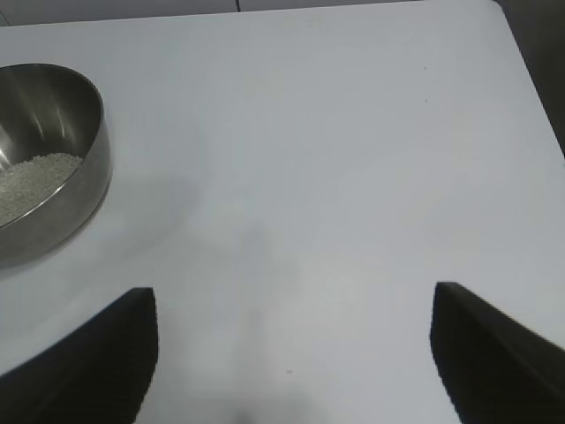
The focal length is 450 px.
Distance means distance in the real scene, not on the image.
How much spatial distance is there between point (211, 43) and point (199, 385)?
435mm

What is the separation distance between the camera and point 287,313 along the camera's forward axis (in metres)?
0.35

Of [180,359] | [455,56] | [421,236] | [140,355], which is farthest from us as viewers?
[455,56]

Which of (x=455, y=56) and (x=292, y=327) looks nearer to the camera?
(x=292, y=327)

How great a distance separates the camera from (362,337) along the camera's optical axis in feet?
1.10

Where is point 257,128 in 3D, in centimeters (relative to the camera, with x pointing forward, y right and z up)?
(48.8, -3.0, 8.0)

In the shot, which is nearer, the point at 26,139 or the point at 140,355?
the point at 140,355

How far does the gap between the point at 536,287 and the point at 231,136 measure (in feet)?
1.03

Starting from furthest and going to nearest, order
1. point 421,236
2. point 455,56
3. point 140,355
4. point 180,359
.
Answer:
point 455,56 → point 421,236 → point 180,359 → point 140,355

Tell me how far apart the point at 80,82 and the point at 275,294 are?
266mm

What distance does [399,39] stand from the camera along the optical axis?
0.58 metres

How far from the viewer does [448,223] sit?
0.40m

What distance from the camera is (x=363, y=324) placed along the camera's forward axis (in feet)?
1.12

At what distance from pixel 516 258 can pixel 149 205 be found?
1.062 ft

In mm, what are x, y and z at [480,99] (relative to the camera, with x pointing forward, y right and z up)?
(500, 214, 113)

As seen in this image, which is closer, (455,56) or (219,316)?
(219,316)

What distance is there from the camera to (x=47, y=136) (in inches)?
18.32

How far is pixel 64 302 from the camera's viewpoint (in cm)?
36.4

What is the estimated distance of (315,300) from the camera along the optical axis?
1.172 ft

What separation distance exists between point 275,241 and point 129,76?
0.31 meters

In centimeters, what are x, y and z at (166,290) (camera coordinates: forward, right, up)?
(36.7, -9.6, -7.1)

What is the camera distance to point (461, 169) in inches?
17.26

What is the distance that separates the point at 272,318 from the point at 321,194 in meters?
0.13
